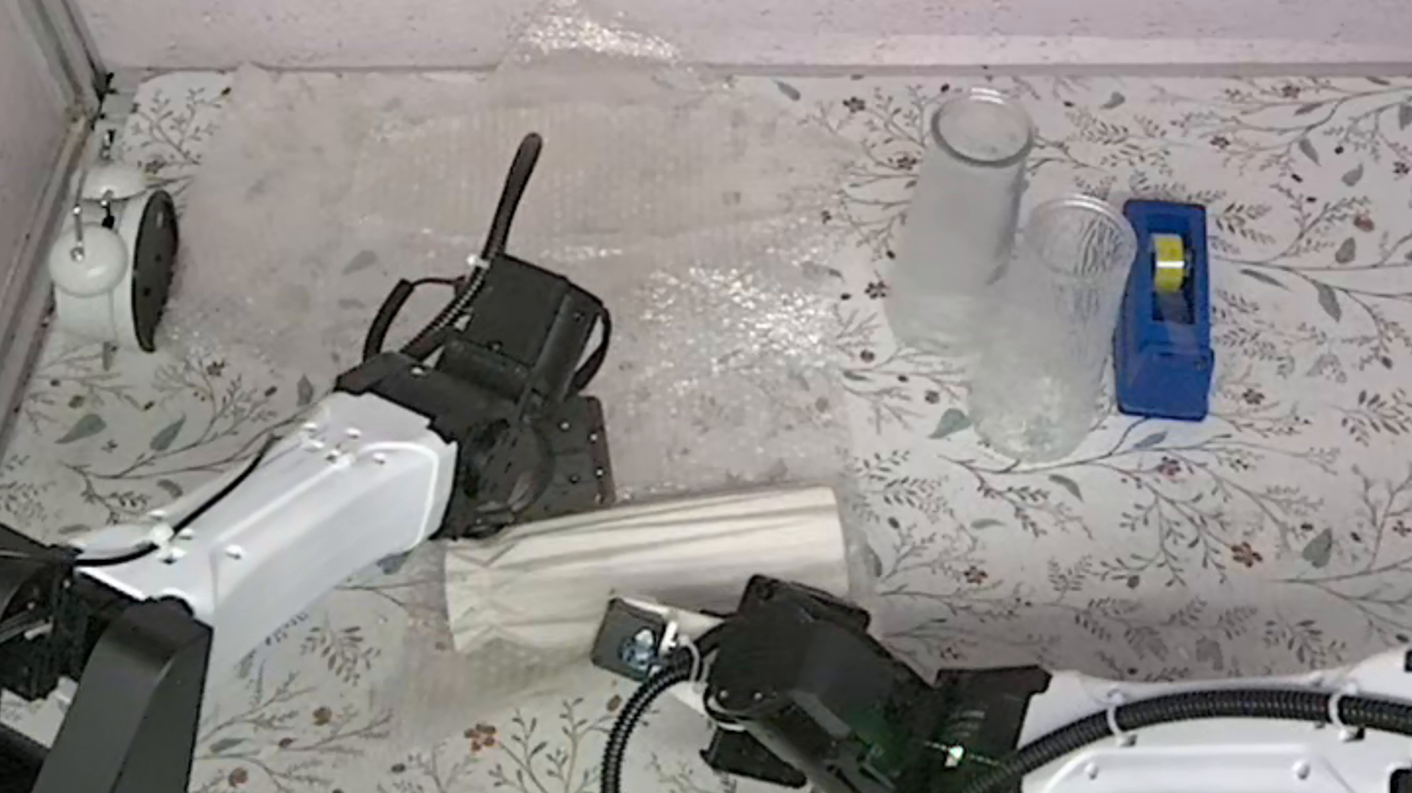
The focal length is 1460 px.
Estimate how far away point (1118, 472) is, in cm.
100.2
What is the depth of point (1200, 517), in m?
0.981
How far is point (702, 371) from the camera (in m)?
1.033
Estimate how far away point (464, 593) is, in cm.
87.7
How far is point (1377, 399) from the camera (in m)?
1.034
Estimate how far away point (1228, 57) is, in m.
1.276
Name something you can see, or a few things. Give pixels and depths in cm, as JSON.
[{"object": "blue tape dispenser", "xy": [1163, 358], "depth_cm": 98.1}]
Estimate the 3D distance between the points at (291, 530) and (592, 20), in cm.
73.2
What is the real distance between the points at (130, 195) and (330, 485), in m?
0.508
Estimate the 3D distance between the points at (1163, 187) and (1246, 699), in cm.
68.4
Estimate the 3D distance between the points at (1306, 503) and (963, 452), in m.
0.230
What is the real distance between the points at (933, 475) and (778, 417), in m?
0.114
